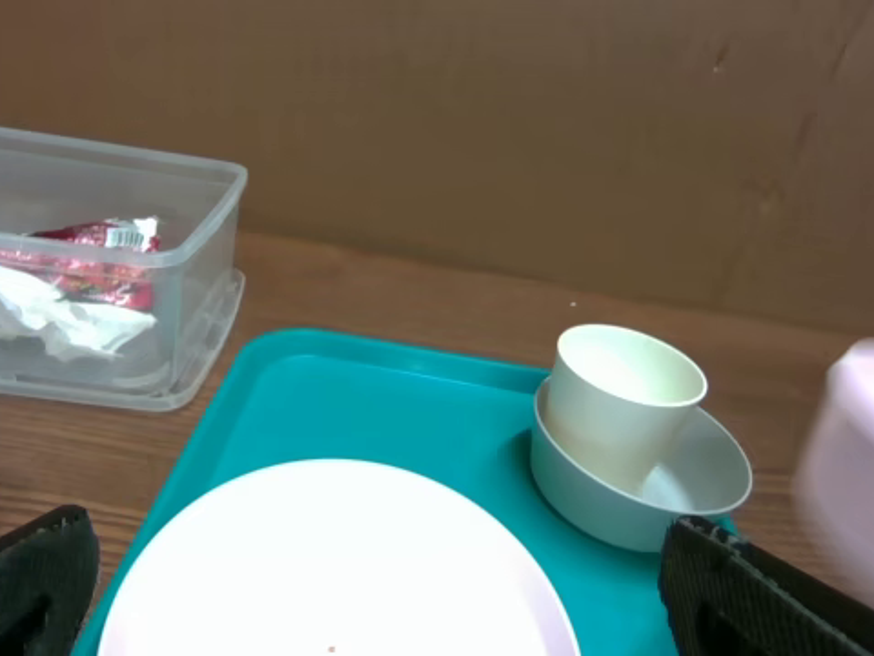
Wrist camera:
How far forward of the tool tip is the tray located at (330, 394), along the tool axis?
26.4 centimetres

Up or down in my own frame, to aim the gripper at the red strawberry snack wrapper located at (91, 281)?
Down

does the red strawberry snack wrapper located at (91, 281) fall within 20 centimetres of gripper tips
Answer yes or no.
No

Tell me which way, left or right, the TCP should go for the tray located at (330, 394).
Left

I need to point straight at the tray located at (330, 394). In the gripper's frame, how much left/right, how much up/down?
Left: 3.5 centimetres, then down: 14.0 centimetres

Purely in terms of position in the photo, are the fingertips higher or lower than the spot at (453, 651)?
Higher

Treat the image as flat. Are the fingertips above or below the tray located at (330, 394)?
Below

